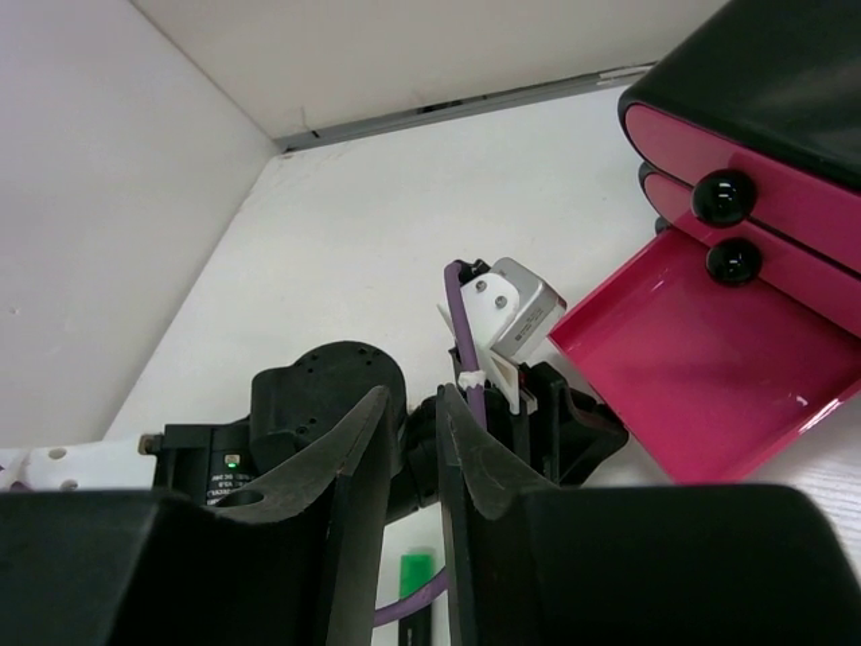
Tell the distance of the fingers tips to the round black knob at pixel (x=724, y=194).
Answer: 20.0 centimetres
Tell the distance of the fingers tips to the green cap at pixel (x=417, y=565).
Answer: 30.8 centimetres
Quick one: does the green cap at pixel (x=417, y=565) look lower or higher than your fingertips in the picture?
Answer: lower
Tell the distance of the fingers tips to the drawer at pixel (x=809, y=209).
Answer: 20.6 centimetres
